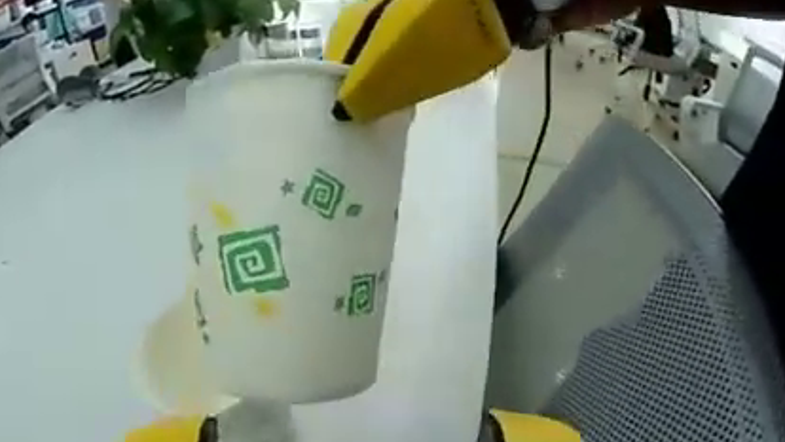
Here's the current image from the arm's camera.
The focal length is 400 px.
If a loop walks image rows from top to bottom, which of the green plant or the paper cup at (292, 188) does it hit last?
The paper cup
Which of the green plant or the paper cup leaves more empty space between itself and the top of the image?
The paper cup
